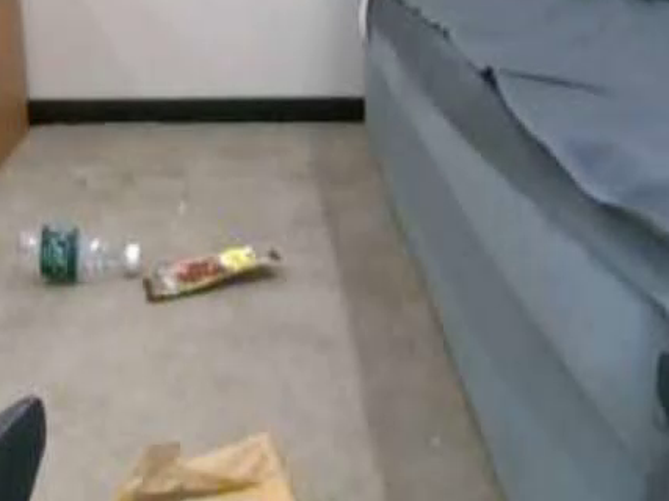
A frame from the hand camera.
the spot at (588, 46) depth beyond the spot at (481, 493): 12.7 cm
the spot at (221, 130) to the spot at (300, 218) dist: 53.1 cm
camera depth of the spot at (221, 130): 186.8 cm
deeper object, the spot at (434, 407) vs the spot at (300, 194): The spot at (300, 194)
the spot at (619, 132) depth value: 61.2 cm
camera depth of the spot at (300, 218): 141.2 cm
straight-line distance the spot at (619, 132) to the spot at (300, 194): 95.2 cm
